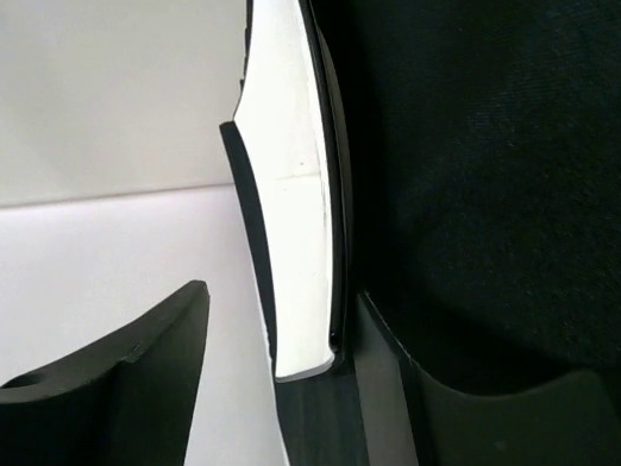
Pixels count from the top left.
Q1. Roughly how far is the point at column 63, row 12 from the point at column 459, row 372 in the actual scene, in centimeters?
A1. 48.5 centimeters

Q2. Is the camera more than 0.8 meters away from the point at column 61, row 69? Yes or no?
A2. no

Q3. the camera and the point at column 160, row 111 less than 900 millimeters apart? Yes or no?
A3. yes

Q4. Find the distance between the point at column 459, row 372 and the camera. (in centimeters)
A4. 7.5 centimeters

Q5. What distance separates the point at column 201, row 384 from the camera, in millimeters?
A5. 753 millimeters

